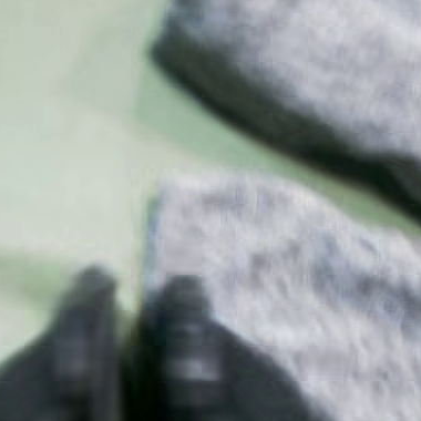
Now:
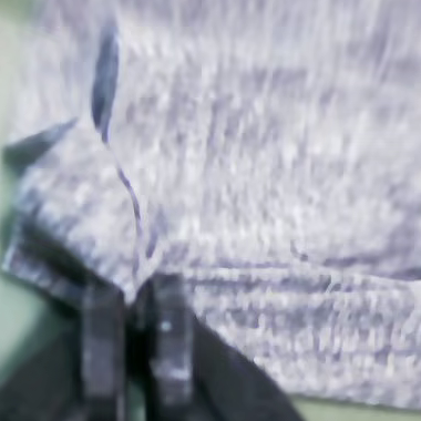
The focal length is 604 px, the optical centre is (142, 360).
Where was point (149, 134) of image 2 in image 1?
out of view
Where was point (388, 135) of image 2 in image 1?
out of view
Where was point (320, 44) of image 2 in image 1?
out of view
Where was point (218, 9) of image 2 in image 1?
out of view
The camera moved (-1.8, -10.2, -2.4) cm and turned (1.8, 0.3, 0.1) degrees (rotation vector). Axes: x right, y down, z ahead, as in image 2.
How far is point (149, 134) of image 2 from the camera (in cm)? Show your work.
In image 1: out of view, so can't triangulate
Depth ≈ 14.0 cm
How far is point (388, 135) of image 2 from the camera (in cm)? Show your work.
In image 1: out of view, so can't triangulate
Depth ≈ 16.0 cm
